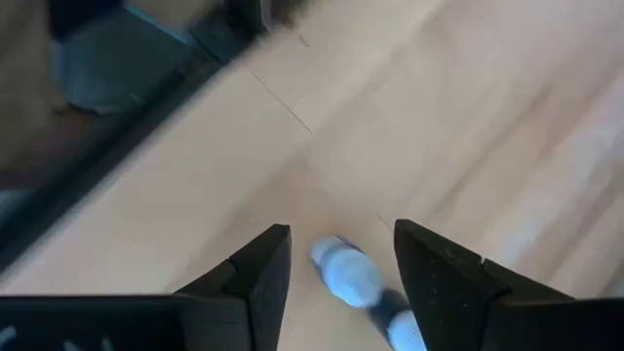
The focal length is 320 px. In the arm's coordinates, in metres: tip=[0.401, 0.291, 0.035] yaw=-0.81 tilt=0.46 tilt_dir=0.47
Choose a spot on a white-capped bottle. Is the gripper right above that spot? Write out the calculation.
White-capped bottle: at (346, 271)
Where the gripper would land: (328, 224)
Offset right in the picture ~ 0.000 m
Offset up in the picture ~ -0.013 m
Picture right, in the arm's axes = (cos(yaw), sin(yaw)) = (cos(-0.81), sin(-0.81)) = (0.689, -0.724)
Picture up, in the arm's axes = (-sin(yaw), cos(yaw)) = (0.724, 0.689)
Move = offset right * picture right + offset up * picture up = 0.000 * (0.689, -0.724) + (-0.013) * (0.724, 0.689) = (-0.009, -0.009) m
Goal = tip + move = (0.401, 0.291) + (-0.009, -0.009) = (0.392, 0.282) m
Distance to move = sqrt((-0.009)**2 + (-0.009)**2) = 0.013 m
Lined up (within 0.02 m)? 0.013 < 0.02, so yes
